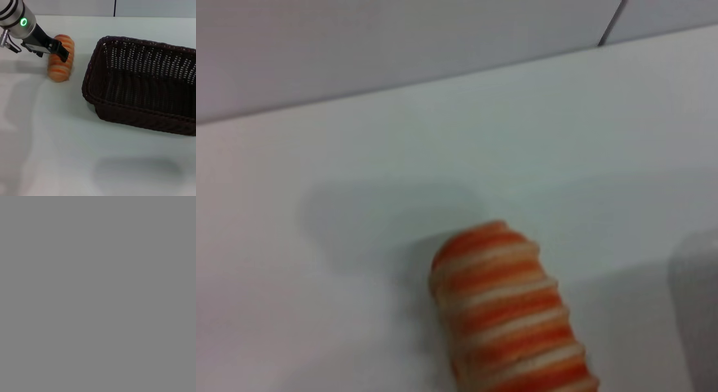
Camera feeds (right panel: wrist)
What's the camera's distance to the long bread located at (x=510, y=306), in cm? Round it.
23 centimeters
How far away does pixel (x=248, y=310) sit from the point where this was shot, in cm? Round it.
27 centimeters
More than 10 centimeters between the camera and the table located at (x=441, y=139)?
yes
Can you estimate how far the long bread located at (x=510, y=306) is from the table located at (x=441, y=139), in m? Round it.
0.13 meters
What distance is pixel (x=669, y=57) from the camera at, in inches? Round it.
14 inches
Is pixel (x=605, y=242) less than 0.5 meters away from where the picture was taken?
yes
